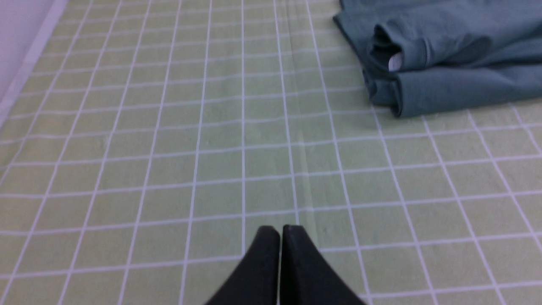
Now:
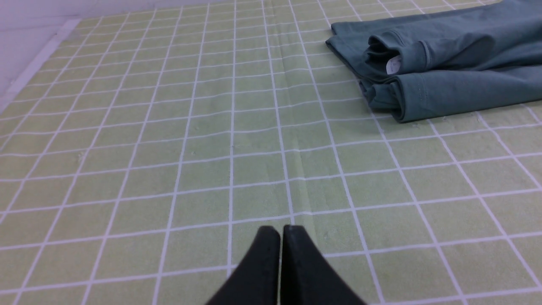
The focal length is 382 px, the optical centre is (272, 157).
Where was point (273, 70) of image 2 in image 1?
[281, 49]
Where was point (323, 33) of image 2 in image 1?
[330, 5]
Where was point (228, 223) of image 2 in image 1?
[242, 215]
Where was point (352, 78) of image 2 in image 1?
[356, 64]
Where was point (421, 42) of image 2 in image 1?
[423, 40]
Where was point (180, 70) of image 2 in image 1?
[189, 44]
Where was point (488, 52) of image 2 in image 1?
[486, 50]
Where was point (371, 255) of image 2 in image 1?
[361, 251]
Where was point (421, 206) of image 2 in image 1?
[407, 205]
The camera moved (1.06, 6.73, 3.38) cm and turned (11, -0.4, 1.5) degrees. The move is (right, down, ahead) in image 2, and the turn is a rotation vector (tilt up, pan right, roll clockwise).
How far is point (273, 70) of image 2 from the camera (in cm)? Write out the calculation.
In image 1: (281, 49)
Lens distortion: small
With the camera's turn undone = (281, 49) rotated by (-11, 0.4, -1.5) degrees = (282, 125)
Disparity in y = 125 − 70 = 55 px
Pixels from centre = 125 − 157 = -32 px
Depth = (focal length × move down − pixels from centre × move ahead) ÷ disparity = (382 × 6.73 − (-32) × 3.38) ÷ 55 = (2570.86 − (-108.16)) ÷ 55 = 2679.02 ÷ 55 = 48.7 cm
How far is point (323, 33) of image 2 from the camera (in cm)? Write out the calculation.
In image 1: (330, 5)
Lens distortion: small
With the camera's turn undone = (330, 5) rotated by (-11, 0.4, -1.5) degrees = (327, 83)
Disparity in y = 83 − 33 = 50 px
Pixels from centre = 83 − 157 = -74 px
Depth = (focal length × move down − pixels from centre × move ahead) ÷ disparity = (382 × 6.73 − (-74) × 3.38) ÷ 50 = (2570.86 − (-250.12)) ÷ 50 = 2820.98 ÷ 50 = 56.4 cm
